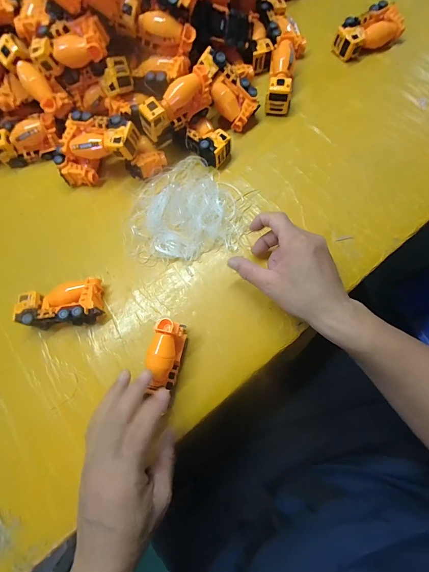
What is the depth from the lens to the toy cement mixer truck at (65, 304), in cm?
37.8
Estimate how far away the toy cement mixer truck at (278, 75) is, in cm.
44.1
